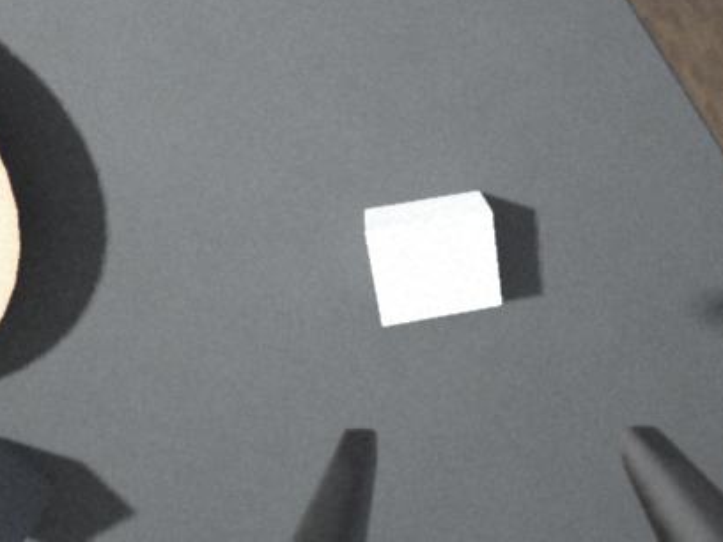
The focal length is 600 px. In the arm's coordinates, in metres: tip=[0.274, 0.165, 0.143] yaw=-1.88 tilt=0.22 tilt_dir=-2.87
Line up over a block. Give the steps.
Block: at (433, 257)
Spot straight below the gripper: (418, 192)
Error right in the image ≈ 0.002 m
Error up in the image ≈ -0.016 m
Image right, in the arm's axes = (cos(yaw), sin(yaw)) = (cos(-1.88), sin(-1.88)) = (-0.304, -0.953)
Image up, in the arm's axes = (-sin(yaw), cos(yaw)) = (0.953, -0.304)
Move = error right × image right + error up × image up = 0.002 × (-0.304, -0.953) + (-0.016) × (0.953, -0.304) = (-0.016, 0.003) m
New position = tip + move = (0.274, 0.165) + (-0.016, 0.003) = (0.258, 0.168) m
Distance to move = √((-0.016)² + 0.003²) = 0.016 m
Lined up before moving (within 0.02 m)? 0.016 < 0.02, so yes
